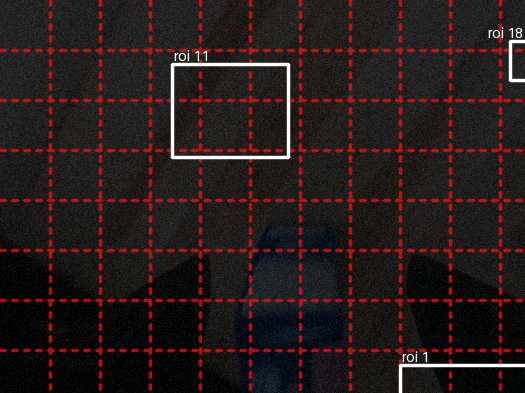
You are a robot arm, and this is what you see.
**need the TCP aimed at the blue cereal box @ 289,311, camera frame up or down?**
To point straight at the blue cereal box @ 289,311, the robot's hand shifts in its camera picture down.

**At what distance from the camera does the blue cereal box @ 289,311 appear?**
The photo places the blue cereal box @ 289,311 at a depth of 6.0 inches.

